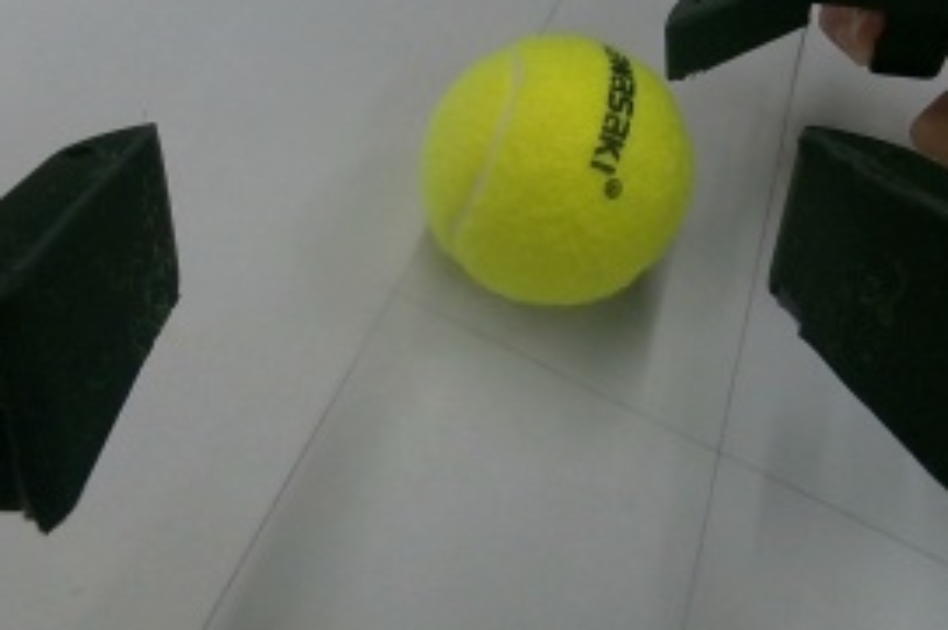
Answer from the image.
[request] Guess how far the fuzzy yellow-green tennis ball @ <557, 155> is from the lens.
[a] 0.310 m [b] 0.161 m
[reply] [b] 0.161 m
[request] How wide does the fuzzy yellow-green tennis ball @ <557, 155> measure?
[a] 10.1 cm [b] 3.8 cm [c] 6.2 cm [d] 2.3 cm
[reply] [c] 6.2 cm
